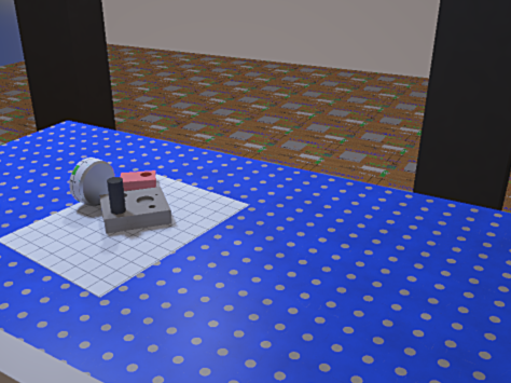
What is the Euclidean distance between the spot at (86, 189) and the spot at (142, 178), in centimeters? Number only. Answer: 13
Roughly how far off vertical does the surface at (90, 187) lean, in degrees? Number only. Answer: 0
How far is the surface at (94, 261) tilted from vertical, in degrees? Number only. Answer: 90
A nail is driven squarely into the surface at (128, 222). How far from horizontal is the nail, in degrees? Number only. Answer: 0
